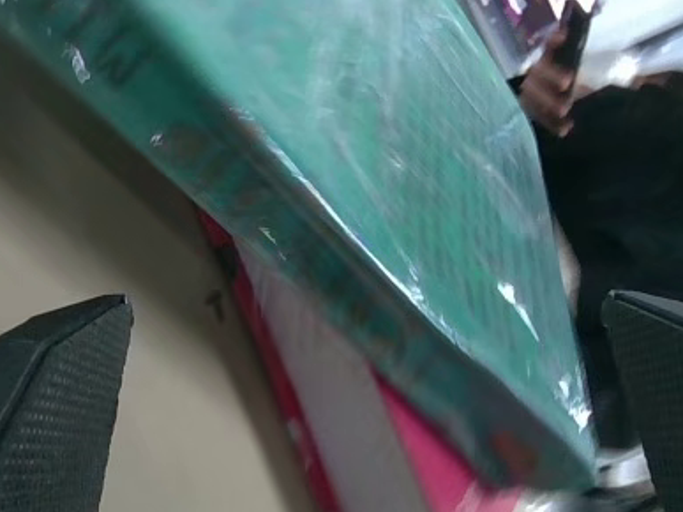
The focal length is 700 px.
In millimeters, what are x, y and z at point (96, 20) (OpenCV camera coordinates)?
(-34, -33, 96)

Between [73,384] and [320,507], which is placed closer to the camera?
[73,384]

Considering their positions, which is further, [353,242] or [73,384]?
[353,242]

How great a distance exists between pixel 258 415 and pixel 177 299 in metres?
0.039

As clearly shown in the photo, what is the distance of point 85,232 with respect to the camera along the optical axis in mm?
135

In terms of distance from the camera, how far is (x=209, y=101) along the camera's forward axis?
103 millimetres

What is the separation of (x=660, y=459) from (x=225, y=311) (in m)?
0.114

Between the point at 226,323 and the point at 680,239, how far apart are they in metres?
0.921

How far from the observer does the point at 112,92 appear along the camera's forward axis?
0.339 feet

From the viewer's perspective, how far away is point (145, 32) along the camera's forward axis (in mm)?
97

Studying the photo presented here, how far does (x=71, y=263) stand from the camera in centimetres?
12.9

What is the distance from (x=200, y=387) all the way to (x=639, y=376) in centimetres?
9.6

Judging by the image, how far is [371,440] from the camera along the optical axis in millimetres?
177

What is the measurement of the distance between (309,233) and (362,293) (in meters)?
0.020

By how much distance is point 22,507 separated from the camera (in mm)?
63

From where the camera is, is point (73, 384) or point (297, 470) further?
point (297, 470)

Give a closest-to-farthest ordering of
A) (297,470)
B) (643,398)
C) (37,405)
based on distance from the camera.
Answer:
(37,405) → (643,398) → (297,470)

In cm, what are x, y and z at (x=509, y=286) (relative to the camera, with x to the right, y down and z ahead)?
(4.7, 0.9, 19.8)

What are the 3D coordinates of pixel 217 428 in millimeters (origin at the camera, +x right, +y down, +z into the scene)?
(-29, 40, 159)

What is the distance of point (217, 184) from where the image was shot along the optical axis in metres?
0.114

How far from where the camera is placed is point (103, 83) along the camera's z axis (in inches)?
4.04

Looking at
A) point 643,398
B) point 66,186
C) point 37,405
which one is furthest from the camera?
point 66,186

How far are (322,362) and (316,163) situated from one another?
0.241 feet
